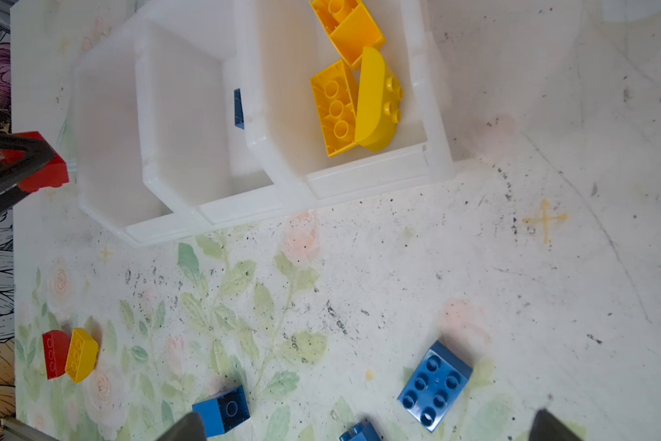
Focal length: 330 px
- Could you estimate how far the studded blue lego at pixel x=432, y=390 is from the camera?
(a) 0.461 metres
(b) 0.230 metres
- b
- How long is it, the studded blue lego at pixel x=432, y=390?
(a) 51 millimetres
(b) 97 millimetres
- a
